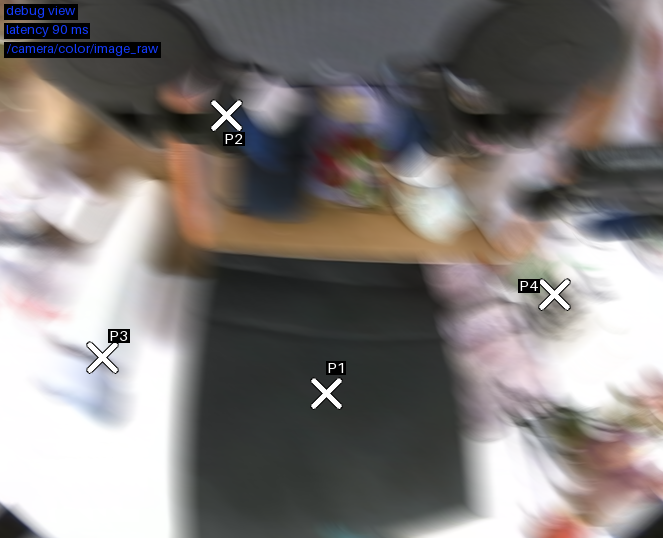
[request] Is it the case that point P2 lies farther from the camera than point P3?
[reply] no
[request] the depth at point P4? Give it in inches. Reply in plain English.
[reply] Close to 9.5 inches.
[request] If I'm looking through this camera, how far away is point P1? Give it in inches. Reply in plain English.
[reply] I'd estimate 9.0 inches.
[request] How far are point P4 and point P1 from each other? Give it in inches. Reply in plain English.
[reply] Around 9.3 inches, point to point.
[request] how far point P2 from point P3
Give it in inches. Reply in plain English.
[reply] The distance is about 7.4 inches.
